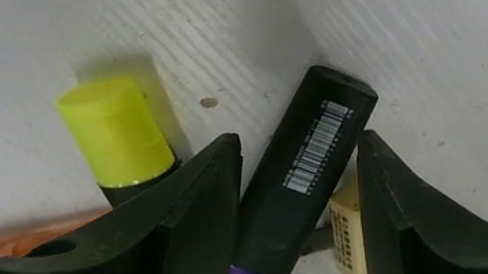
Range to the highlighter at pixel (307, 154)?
16.9cm

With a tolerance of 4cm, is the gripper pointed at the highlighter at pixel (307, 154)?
yes

